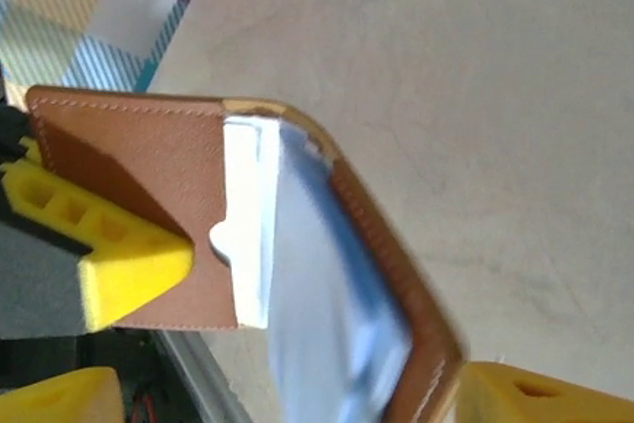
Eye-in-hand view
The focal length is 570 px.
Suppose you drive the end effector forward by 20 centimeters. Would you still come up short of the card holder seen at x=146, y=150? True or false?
false
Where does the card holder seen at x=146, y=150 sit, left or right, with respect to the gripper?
left
